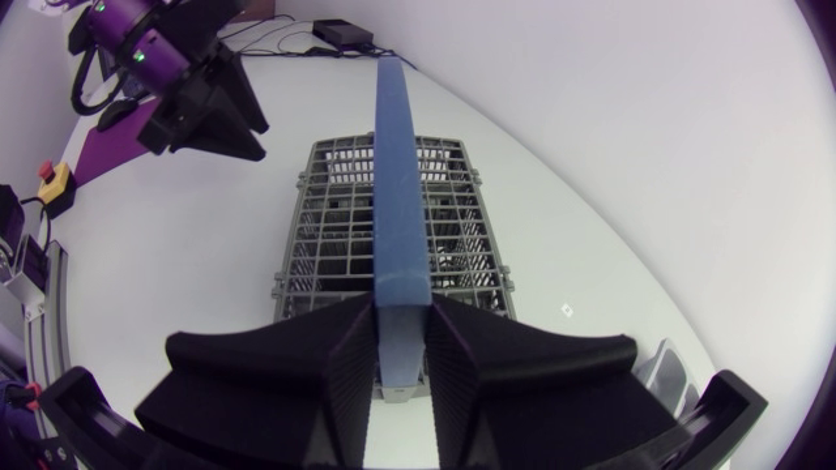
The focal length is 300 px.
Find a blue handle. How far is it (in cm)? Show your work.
Pixel: (397, 196)
Edges: (374, 230), (425, 229)
Size in the image = √((425 - 374)² + (230 - 229)²) = 51 px
Real size ≈ 1.7 cm
Depth = focal length · real size / size in the image = 300 · 1.7 / 51 = 10.0 cm
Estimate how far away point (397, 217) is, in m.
0.103
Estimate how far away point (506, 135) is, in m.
0.625
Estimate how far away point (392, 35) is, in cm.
81.1
